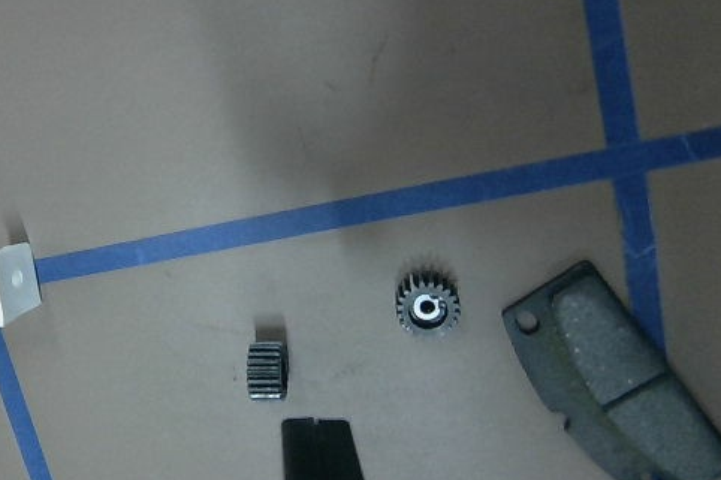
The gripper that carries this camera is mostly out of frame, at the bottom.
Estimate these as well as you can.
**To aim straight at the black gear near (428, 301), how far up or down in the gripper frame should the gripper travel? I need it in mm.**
up 15

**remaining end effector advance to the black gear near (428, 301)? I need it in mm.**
97

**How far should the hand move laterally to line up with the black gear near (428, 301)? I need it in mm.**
right 49

